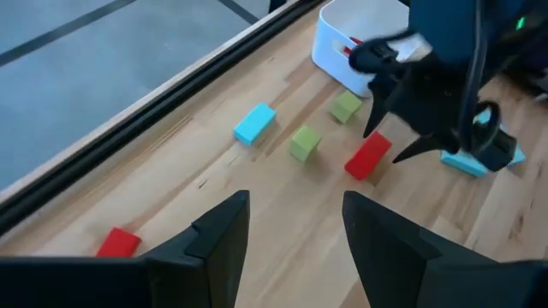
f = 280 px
* **viewer distance to the teal block at [252, 127]:** 362 millimeters
* **the red block at [364, 161] grasp width:** 29 millimeters
* **breadth of the yellow-green block at [305, 139]:** 30 millimeters
* **distance from the teal block at [252, 127] to the red block at [364, 161]:** 150 millimeters
* **the red block at [364, 161] estimated length:** 65 millimeters
